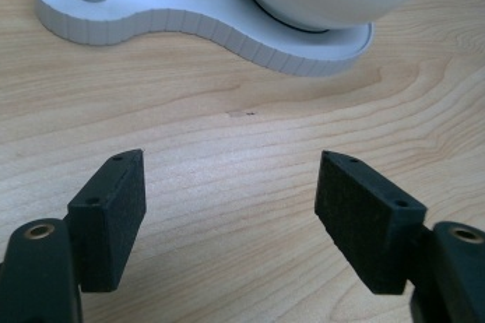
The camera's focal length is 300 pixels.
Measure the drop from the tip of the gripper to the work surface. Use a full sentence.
The fingertips are 3.2 cm off the work surface.

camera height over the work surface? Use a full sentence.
The camera is 12.6 cm above the work surface.

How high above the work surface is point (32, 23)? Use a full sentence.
Relative to the work surface, the height of point (32, 23) is 0.0 cm.

